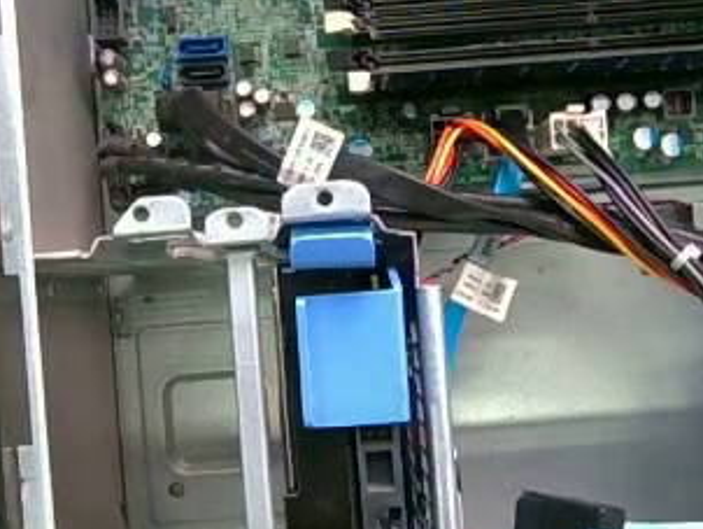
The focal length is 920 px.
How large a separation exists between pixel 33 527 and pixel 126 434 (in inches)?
6.46

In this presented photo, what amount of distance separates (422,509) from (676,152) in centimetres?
18.3

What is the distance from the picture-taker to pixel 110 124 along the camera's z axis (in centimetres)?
31.2

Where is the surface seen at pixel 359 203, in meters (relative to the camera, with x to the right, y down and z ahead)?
(0.001, -0.012, 0.179)

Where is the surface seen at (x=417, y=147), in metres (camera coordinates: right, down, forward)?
(0.023, -0.040, 0.320)

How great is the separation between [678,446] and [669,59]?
139 millimetres

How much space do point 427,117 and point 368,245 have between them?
0.496 feet

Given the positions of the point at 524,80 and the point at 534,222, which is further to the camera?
the point at 524,80

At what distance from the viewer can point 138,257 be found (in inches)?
8.43

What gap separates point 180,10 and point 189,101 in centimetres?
6.6

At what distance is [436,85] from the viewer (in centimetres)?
31.1

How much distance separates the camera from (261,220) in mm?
179

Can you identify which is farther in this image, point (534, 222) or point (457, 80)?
point (457, 80)

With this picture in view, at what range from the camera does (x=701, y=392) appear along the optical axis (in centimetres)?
33.9

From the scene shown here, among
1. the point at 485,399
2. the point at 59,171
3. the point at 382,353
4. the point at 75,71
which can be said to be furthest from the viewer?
the point at 485,399

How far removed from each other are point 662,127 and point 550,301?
73 mm

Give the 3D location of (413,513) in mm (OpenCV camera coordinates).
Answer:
(13, 51, 188)

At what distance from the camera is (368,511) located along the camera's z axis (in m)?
0.18

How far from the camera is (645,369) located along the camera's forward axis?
33.9 centimetres

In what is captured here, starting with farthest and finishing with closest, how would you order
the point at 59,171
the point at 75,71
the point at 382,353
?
the point at 75,71 > the point at 59,171 > the point at 382,353

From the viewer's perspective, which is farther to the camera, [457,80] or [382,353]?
[457,80]

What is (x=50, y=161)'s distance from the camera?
0.834ft

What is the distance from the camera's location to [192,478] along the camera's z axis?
1.086 ft
